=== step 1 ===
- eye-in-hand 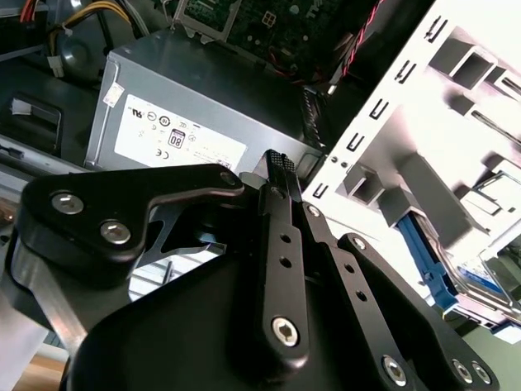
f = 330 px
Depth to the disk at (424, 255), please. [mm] 325 millimeters.
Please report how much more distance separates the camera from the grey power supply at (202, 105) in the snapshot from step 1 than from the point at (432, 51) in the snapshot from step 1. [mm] 35 millimeters.
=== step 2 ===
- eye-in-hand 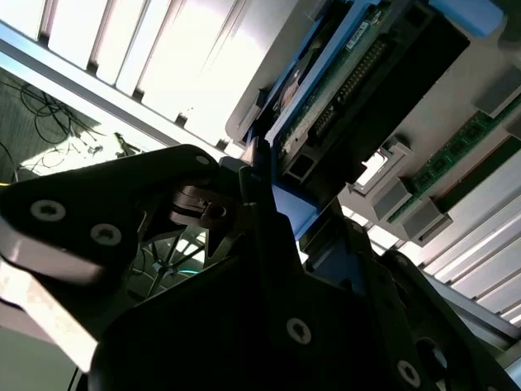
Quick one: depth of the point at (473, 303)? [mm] 363 millimeters.
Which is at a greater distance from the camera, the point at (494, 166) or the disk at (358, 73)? The point at (494, 166).
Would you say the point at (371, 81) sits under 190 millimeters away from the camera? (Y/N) Y.
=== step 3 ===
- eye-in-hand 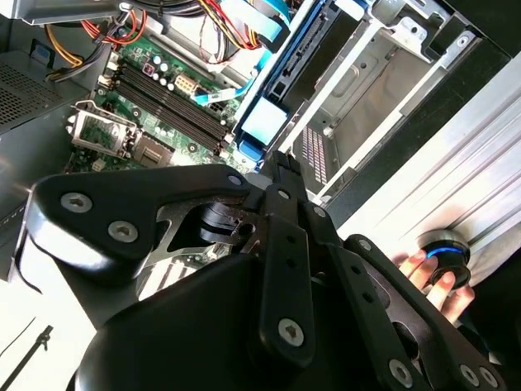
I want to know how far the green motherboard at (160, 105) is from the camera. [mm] 362 millimeters.
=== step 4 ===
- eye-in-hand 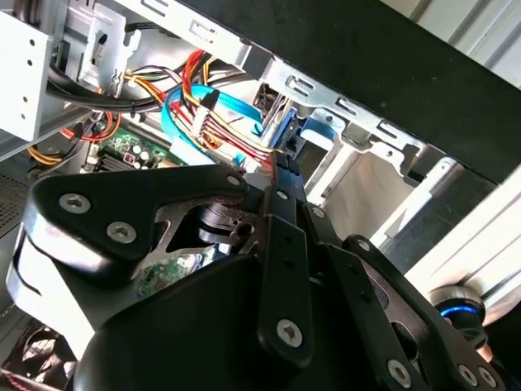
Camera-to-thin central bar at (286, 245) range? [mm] 91 millimeters.
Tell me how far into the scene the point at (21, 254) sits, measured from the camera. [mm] 75 millimeters.
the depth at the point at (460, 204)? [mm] 158 millimeters.
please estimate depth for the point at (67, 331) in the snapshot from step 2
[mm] 65 millimeters.
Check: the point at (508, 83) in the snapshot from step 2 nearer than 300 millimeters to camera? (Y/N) Y.
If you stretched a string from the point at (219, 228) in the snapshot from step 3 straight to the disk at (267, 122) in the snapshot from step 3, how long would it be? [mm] 119 millimeters.
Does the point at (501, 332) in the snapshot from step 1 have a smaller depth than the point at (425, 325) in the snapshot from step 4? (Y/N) N.
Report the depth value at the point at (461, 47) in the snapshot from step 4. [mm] 279 millimeters.
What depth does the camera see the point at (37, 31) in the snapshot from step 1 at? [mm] 292 millimeters.
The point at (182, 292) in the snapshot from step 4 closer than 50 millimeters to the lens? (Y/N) N.
